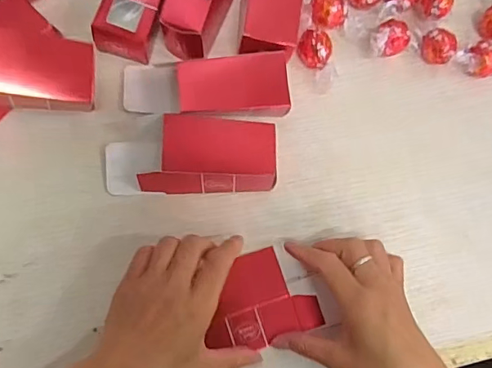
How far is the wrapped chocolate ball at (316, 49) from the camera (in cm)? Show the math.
Edges: (314, 27), (314, 70)
Actual size: about 3.7 cm
Size in the image = 70 - 27 = 43 px
Focal length: about 470 px
Distance from the camera = focal length * actual size / size in the image = 470 * 3.7 / 43 = 40.4 cm
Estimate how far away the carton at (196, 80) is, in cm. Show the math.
Edges: (122, 85), (289, 85)
Actual size: about 13.9 cm
Size in the image = 289 - 122 = 167 px
Distance from the camera = focal length * actual size / size in the image = 470 * 13.9 / 167 = 39.1 cm
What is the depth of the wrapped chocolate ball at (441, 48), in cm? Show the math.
Edges: (419, 46), (457, 46)
Actual size: about 3.5 cm
Size in the image = 457 - 419 = 38 px
Distance from the camera = focal length * actual size / size in the image = 470 * 3.5 / 38 = 43.3 cm
